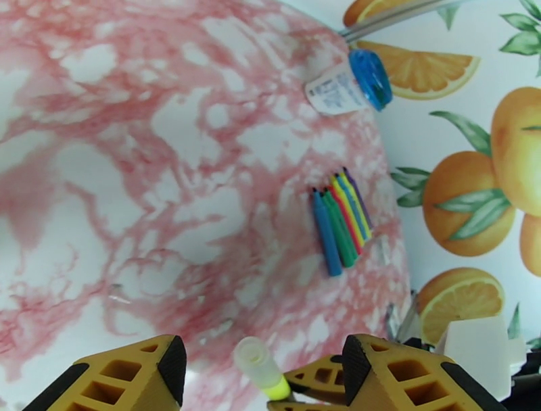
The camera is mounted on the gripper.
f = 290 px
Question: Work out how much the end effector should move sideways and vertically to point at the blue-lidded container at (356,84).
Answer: 0.119 m right and 0.074 m up to line up with the blue-lidded container.

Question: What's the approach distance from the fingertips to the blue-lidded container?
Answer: 0.313 m.

